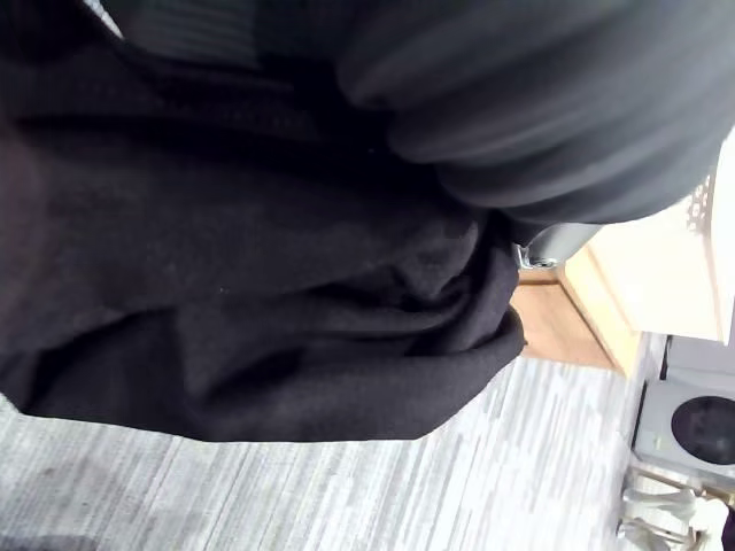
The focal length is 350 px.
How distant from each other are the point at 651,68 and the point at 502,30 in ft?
0.14

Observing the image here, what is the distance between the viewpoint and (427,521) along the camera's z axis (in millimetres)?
937

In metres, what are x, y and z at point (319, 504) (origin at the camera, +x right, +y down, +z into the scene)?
(-0.126, 0.481, 0.767)

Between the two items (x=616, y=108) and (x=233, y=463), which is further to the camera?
(x=233, y=463)

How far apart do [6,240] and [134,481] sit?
57.2 cm

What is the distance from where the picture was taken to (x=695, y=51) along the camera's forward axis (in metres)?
0.09

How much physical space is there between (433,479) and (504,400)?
33.0 centimetres

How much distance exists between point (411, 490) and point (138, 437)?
2.157 ft

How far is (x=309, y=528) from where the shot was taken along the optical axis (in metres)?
0.76

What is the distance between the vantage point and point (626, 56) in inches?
3.63

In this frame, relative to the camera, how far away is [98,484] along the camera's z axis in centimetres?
50.3

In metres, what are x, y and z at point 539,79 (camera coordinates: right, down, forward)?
(0.046, -0.059, 0.100)

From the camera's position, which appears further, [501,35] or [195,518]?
[195,518]

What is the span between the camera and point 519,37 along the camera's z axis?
0.10 m

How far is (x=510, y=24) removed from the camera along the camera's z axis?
0.309 ft

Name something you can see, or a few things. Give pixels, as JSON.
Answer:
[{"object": "black cloth", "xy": [253, 309]}]

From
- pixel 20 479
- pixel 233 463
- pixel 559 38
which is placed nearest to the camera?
pixel 559 38

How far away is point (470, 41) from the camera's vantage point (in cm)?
10.0
